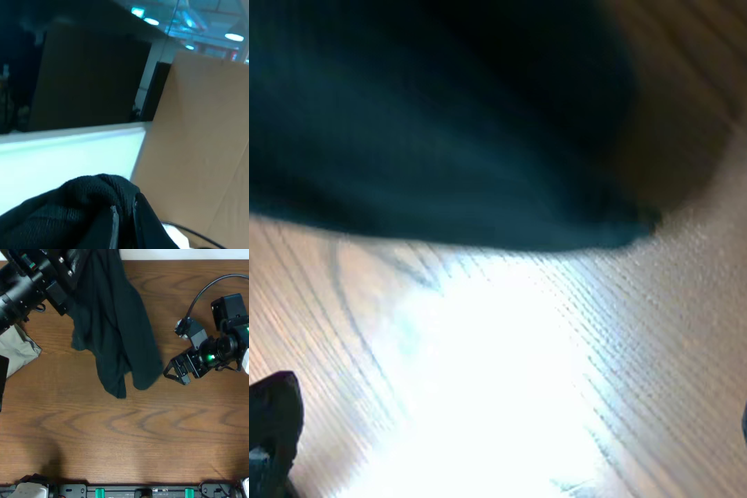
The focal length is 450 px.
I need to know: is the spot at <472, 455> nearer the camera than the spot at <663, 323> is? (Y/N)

N.

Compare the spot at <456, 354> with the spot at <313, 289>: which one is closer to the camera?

spot at <456, 354>

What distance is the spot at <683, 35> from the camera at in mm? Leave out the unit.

226

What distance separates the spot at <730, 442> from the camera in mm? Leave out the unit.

215

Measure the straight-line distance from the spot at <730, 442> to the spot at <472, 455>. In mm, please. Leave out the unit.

149

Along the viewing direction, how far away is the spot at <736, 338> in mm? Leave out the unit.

214

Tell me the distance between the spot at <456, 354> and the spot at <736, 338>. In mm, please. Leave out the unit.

161

